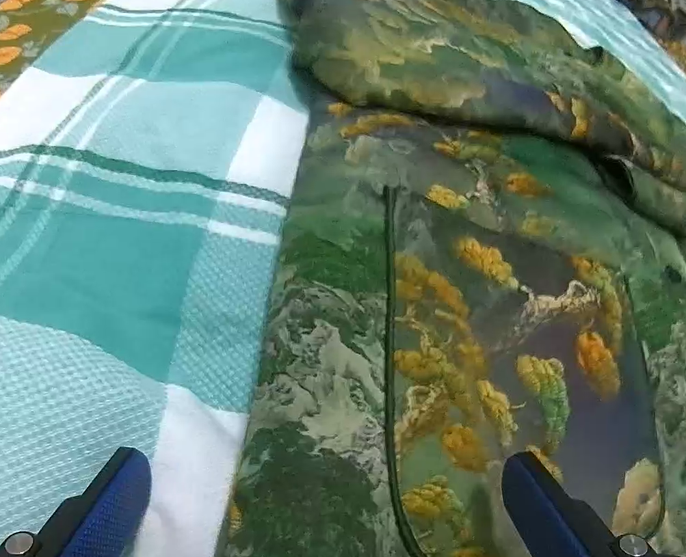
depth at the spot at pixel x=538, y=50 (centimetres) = 29
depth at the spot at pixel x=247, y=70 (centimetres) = 23
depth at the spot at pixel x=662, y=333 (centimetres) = 17
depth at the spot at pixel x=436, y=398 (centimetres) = 12
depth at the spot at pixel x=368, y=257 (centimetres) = 14
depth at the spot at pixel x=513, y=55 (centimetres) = 26
